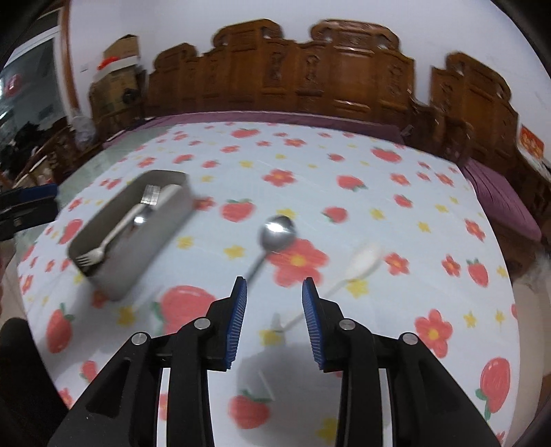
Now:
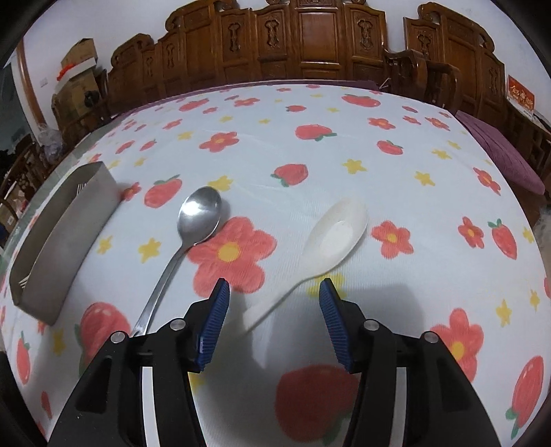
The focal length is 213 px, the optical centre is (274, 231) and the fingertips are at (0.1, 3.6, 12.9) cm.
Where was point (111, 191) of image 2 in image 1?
[189, 200]
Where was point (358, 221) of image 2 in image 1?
[377, 252]
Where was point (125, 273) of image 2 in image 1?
[212, 266]
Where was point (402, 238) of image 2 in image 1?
[402, 264]
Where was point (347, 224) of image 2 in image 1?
[371, 253]
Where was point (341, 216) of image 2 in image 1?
[367, 248]
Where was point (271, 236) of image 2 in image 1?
[326, 254]
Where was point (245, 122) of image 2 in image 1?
[297, 163]
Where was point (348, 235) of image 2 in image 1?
[371, 259]
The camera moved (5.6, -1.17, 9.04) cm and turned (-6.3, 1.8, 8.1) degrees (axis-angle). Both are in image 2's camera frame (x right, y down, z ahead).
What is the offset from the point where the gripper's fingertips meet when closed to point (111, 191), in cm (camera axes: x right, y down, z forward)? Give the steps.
Match in image 1: (189, 200)
Lens distortion: too large to triangulate
Depth by eye ≈ 19.8 cm
Right of the camera ≈ -19.8 cm
Down from the camera ≈ -4.9 cm
Offset = (right, down, depth) - fingertips = (-19.8, -4.9, 19.8) - (0.1, 3.6, 12.9) = (-19.9, -8.5, 6.9) cm
Would the fingertips close on that exact spot? no
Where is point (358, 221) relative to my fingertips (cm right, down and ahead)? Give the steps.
Match in image 1: (377, 252)
Lens distortion: too large to triangulate
Depth by eye ≈ 14.3 cm
Right of the camera ≈ 6.0 cm
Down from the camera ≈ -0.7 cm
Offset = (right, down, depth) - fingertips = (6.0, -0.7, 14.3) - (0.1, 3.6, 12.9) = (5.9, -4.3, 1.4) cm
Would the fingertips close on that exact spot? no
